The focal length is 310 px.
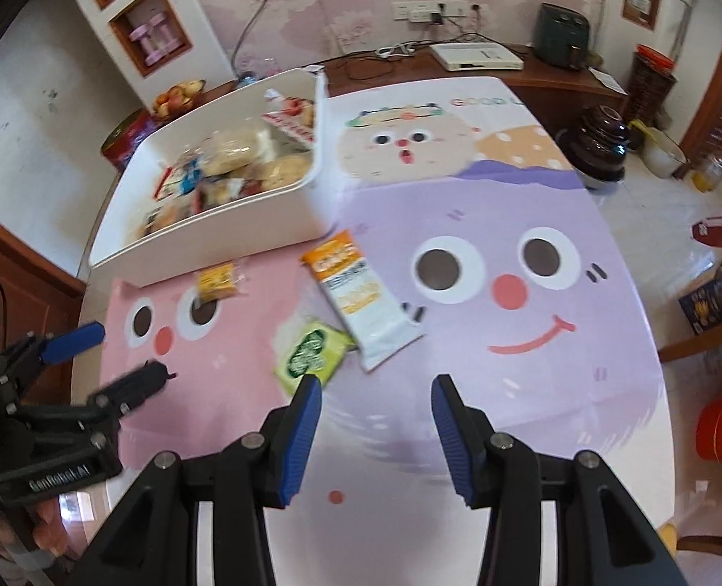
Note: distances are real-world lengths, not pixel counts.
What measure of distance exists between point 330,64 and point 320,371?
1.352m

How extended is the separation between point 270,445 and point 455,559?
20.9 cm

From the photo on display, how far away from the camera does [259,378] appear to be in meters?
0.258

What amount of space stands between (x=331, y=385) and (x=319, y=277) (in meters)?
0.092

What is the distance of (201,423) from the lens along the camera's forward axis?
0.821ft

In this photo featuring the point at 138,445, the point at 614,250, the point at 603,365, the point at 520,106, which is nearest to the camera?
the point at 603,365

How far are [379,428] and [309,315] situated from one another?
11.6cm

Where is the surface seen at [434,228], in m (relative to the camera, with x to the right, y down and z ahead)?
(0.069, -0.061, 0.281)

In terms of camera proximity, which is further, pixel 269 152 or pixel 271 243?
pixel 269 152

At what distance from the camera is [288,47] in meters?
1.005

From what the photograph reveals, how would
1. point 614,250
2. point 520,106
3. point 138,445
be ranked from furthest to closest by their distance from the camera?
point 520,106 → point 138,445 → point 614,250

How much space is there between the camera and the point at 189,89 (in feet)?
2.848

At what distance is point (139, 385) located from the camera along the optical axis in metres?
0.119

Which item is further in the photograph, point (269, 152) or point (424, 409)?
point (269, 152)

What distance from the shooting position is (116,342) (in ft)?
1.041

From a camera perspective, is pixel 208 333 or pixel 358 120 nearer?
pixel 208 333

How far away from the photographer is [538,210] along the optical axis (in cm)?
26.6

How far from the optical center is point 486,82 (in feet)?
1.228

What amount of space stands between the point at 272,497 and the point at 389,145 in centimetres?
36.5

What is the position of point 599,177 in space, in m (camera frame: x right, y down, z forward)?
(0.968, -0.489, 0.905)

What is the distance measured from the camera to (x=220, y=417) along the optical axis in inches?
9.83

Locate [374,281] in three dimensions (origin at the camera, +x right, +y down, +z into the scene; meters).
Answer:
(0.011, -0.009, 0.251)

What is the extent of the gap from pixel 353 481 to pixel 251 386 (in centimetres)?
12.2
